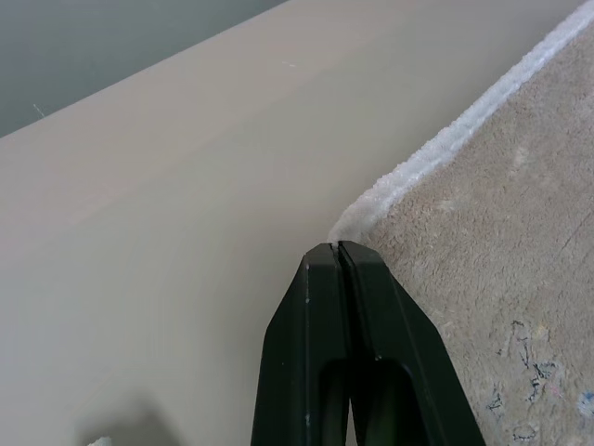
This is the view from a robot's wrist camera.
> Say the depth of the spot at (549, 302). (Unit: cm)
From the viewpoint of this photo, the spot at (549, 302) is 10.7cm away.
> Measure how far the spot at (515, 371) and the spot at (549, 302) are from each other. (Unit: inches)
Going straight from the spot at (515, 371) to the spot at (549, 302) covers 1.0in.
